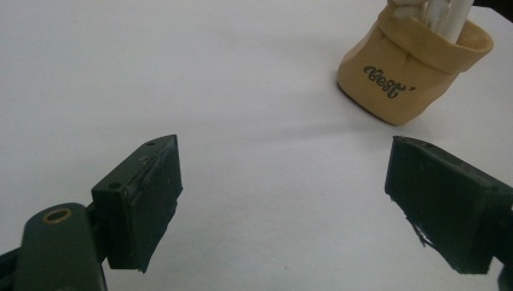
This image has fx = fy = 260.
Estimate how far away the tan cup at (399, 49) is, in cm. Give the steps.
Physical size: about 7.2 cm
Edges: (372, 26), (446, 89)
Size in the image = sqrt((446 - 372)^2 + (89 - 26)^2) = 97 px
Distance from the camera = focal length * physical size / size in the image = 260 * 7.2 / 97 = 19.3 cm
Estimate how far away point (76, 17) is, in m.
0.212
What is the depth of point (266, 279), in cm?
12.9
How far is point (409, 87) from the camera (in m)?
0.195
